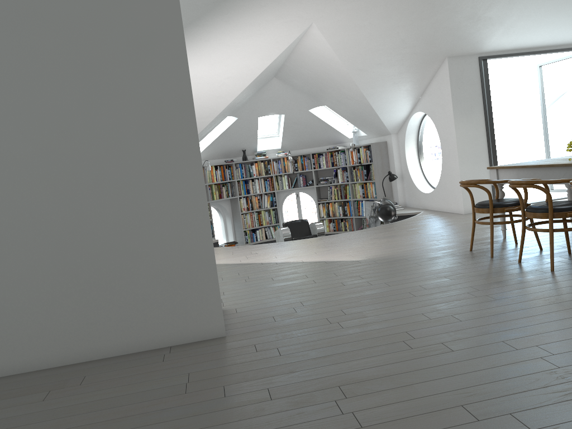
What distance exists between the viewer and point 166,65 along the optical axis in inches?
126

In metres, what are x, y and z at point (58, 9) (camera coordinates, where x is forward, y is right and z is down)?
(3.07, -1.41, -1.18)

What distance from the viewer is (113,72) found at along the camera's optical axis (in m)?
3.14

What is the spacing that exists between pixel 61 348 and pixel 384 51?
19.2 ft

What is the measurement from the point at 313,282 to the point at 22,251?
2.41m

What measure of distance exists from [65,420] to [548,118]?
28852mm

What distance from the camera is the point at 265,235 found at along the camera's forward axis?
38.3 feet

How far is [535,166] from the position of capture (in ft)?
15.3

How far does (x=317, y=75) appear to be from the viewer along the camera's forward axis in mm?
8334

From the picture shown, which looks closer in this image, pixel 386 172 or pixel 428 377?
pixel 428 377

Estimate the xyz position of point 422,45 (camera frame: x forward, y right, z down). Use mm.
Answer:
(7224, 1993, -2249)

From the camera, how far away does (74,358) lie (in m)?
3.17

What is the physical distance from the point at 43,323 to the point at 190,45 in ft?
13.7

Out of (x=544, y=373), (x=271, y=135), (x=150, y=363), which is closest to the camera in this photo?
(x=544, y=373)

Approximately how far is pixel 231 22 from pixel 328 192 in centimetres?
626

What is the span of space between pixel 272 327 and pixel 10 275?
170 centimetres

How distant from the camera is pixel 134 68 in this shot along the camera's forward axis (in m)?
3.16

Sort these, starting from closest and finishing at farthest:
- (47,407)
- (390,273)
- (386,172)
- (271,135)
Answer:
(47,407)
(390,273)
(386,172)
(271,135)

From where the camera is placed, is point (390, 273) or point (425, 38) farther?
point (425, 38)

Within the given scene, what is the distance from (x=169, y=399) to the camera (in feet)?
8.08

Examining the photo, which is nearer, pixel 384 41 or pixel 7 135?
pixel 7 135

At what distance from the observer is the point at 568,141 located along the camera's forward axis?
25.8 meters

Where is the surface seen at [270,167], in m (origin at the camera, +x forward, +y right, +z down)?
(11.58, -0.36, -0.76)
